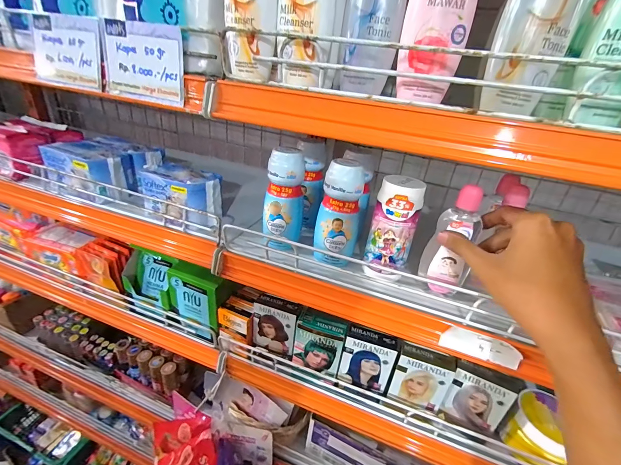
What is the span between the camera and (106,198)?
0.456 m

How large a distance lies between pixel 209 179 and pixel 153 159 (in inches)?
6.50

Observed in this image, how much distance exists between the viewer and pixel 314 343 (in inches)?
16.36

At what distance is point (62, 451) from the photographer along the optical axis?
0.998m

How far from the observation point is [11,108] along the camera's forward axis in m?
0.947

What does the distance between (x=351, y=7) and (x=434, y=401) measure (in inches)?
17.98

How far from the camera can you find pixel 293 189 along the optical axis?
376 mm

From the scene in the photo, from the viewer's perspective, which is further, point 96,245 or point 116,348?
point 116,348

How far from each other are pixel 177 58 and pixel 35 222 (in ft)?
1.674

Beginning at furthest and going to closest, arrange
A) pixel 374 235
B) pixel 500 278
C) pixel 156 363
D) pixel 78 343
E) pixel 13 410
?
pixel 13 410 → pixel 78 343 → pixel 156 363 → pixel 374 235 → pixel 500 278

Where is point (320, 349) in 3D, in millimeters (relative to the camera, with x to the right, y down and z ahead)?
(13, 164, 420)

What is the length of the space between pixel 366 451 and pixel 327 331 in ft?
0.735

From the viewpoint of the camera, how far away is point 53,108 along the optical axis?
874 millimetres

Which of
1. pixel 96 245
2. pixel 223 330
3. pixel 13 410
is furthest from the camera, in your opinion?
pixel 13 410

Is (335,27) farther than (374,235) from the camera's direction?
No

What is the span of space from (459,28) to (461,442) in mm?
470

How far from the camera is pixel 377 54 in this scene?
0.269m

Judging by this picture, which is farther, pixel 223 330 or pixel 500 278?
pixel 223 330

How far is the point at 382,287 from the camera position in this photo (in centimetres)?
37.1

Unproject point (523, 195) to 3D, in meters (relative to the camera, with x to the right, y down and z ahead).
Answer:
(0.230, -0.040, 0.324)

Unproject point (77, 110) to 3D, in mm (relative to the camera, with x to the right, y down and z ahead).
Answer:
(-700, -367, 902)

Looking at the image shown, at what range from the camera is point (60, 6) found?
0.339 meters

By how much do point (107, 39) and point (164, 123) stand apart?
514 millimetres
